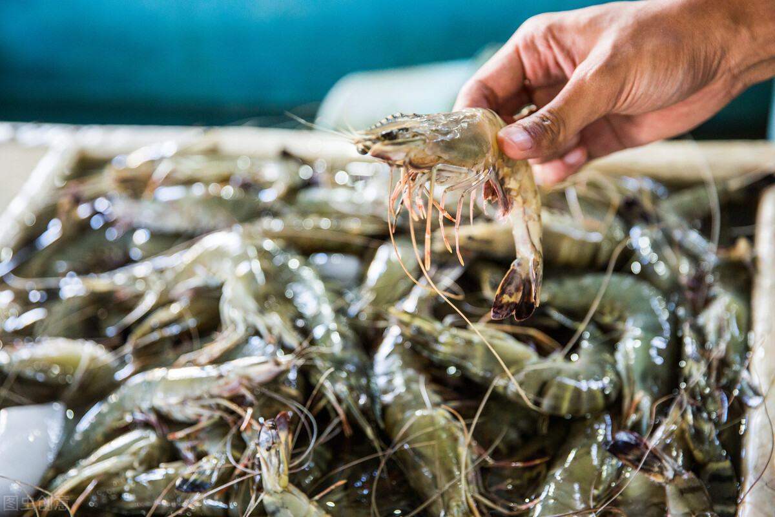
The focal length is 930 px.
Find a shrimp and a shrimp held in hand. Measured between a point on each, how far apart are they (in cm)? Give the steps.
Shrimp: pixel (166, 399), depth ≈ 51.4 cm
Shrimp held in hand: pixel (464, 173), depth ≈ 40.6 cm
Difference in the image plane ≈ 19.3 cm
Depth difference = 51.4 − 40.6 = 10.8 cm
Total distance = √(difference in the image plane² + depth difference²) = √(19.3² + 10.8²) = 22.1 cm
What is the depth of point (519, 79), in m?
0.551
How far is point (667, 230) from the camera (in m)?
0.623
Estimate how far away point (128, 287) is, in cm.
63.5
